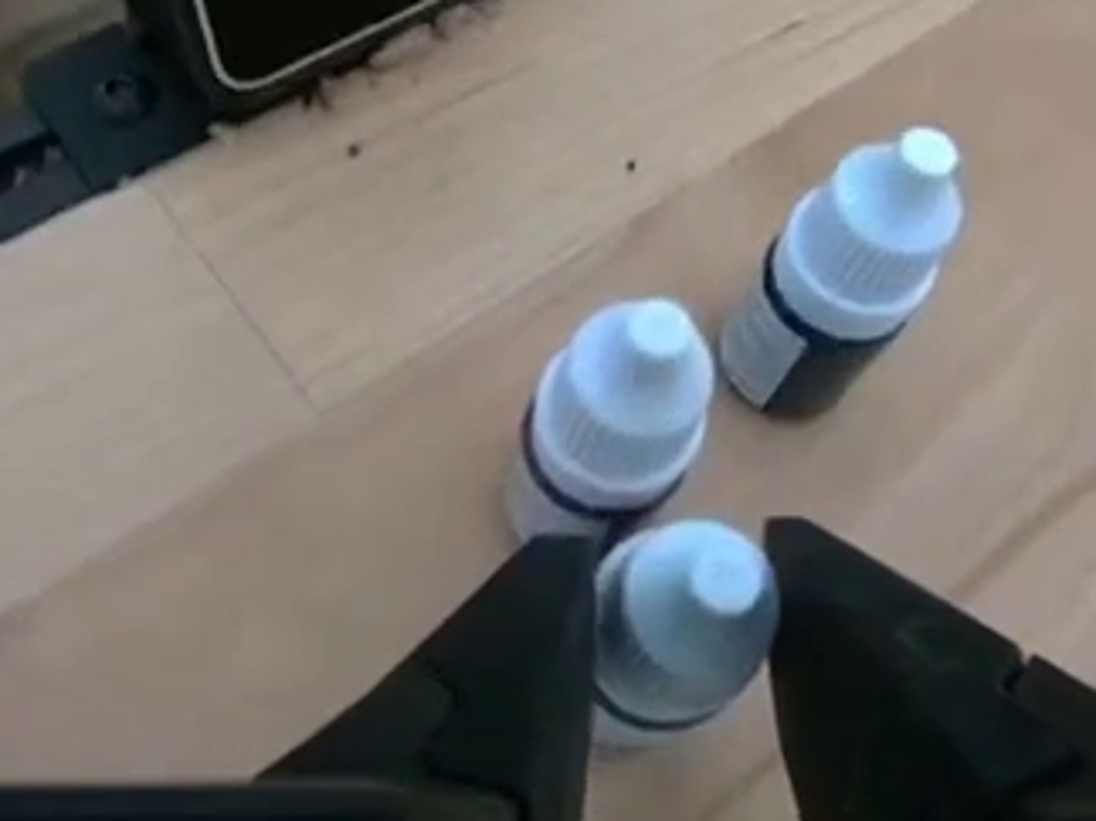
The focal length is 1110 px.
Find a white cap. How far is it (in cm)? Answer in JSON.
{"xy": [873, 228], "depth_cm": 11.6}
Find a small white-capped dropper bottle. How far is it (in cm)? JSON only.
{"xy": [683, 575], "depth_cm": 9.6}
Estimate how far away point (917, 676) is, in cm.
7.2
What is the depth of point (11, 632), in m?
0.124
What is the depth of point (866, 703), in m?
0.078
